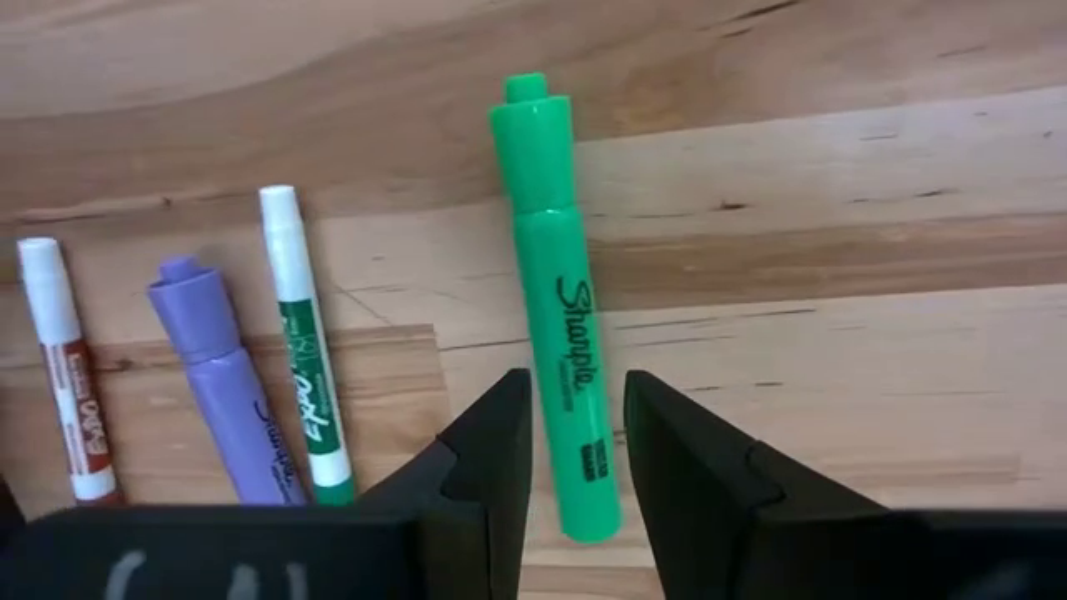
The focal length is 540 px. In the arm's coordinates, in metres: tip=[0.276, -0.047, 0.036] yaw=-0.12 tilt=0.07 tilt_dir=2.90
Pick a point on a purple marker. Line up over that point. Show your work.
Purple marker: at (225, 384)
Going straight down, the gripper lands at: (586, 356)
Error right in the image ≈ -0.101 m
Error up in the image ≈ -0.016 m
Image right, in the arm's axes = (cos(yaw), sin(yaw)) = (cos(-0.12), sin(-0.12)) = (0.993, -0.120)
Image up, in the arm's axes = (-sin(yaw), cos(yaw)) = (0.120, 0.993)
Move = error right * image right + error up * image up = -0.101 * (0.993, -0.120) + (-0.016) * (0.120, 0.993) = (-0.102, -0.004) m
New position = tip + move = (0.276, -0.047) + (-0.102, -0.004) = (0.174, -0.051) m
Length of the move = sqrt((-0.102)^2 + (-0.004)^2) = 0.102 m
Lined up to begin with (within 0.02 m)? 0.102 >= 0.02, so no
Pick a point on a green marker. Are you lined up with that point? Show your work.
Green marker: at (559, 317)
Going straight down, the gripper lands at: (586, 356)
Error right in the image ≈ -0.006 m
Error up in the image ≈ 0.009 m
Image right, in the arm's axes = (cos(yaw), sin(yaw)) = (cos(-0.12), sin(-0.12)) = (0.993, -0.120)
Image up, in the arm's axes = (-sin(yaw), cos(yaw)) = (0.120, 0.993)
Move = error right * image right + error up * image up = -0.006 * (0.993, -0.120) + 0.009 * (0.120, 0.993) = (-0.005, 0.010) m
New position = tip + move = (0.276, -0.047) + (-0.005, 0.010) = (0.271, -0.037) m
Length of the move = sqrt((-0.005)^2 + 0.010^2) = 0.011 m
Lined up (within 0.02 m)? 0.011 < 0.02, so yes
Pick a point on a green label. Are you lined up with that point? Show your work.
Green label: at (302, 357)
Going straight down, the gripper lands at: (586, 356)
Error right in the image ≈ -0.080 m
Error up in the image ≈ -0.009 m
Image right, in the arm's axes = (cos(yaw), sin(yaw)) = (cos(-0.12), sin(-0.12)) = (0.993, -0.120)
Image up, in the arm's axes = (-sin(yaw), cos(yaw)) = (0.120, 0.993)
Move = error right * image right + error up * image up = -0.080 * (0.993, -0.120) + (-0.009) * (0.120, 0.993) = (-0.081, 0.001) m
New position = tip + move = (0.276, -0.047) + (-0.081, 0.001) = (0.195, -0.046) m
Length of the move = sqrt((-0.081)^2 + 0.001^2) = 0.081 m
Lined up (within 0.02 m)? 0.081 >= 0.02, so no
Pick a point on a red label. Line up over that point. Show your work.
Red label: at (67, 392)
Going straight down, the gripper lands at: (586, 356)
Error right in the image ≈ -0.164 m
Error up in the image ≈ -0.027 m
Image right, in the arm's axes = (cos(yaw), sin(yaw)) = (cos(-0.12), sin(-0.12)) = (0.993, -0.120)
Image up, in the arm's axes = (-sin(yaw), cos(yaw)) = (0.120, 0.993)
Move = error right * image right + error up * image up = -0.164 * (0.993, -0.120) + (-0.027) * (0.120, 0.993) = (-0.166, -0.007) m
New position = tip + move = (0.276, -0.047) + (-0.166, -0.007) = (0.110, -0.054) m
Length of the move = sqrt((-0.166)^2 + (-0.007)^2) = 0.166 m
Lined up to begin with (within 0.02 m)? 0.166 >= 0.02, so no
